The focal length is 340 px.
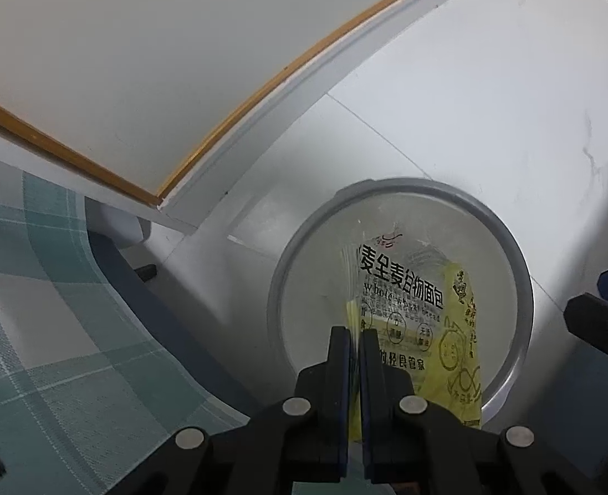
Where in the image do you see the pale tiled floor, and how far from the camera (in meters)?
[519,100], 0.471 meters

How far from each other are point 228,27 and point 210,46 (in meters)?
0.022

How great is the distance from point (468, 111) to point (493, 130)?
0.171ft

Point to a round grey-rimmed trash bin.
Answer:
(519, 277)

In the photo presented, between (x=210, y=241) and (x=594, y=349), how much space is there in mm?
603

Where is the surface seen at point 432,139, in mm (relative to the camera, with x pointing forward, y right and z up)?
(480, 192, 169)

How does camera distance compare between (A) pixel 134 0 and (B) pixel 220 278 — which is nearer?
(A) pixel 134 0

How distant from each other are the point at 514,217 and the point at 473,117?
0.176 metres

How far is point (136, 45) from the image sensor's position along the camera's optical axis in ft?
0.642

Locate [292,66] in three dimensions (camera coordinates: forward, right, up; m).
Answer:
(0.374, -0.019, 0.219)

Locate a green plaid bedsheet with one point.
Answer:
[20, 299]

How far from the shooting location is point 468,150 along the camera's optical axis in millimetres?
472

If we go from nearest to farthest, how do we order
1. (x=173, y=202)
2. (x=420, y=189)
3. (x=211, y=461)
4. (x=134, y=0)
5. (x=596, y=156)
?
(x=211, y=461)
(x=134, y=0)
(x=420, y=189)
(x=173, y=202)
(x=596, y=156)

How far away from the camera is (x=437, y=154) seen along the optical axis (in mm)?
476

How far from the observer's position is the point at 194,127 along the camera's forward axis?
33.3cm

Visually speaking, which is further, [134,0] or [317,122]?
[317,122]

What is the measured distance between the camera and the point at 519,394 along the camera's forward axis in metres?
0.415

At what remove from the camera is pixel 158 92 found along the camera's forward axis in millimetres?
254

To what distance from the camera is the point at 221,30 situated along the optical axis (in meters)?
0.248

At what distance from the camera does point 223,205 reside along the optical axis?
50.1cm
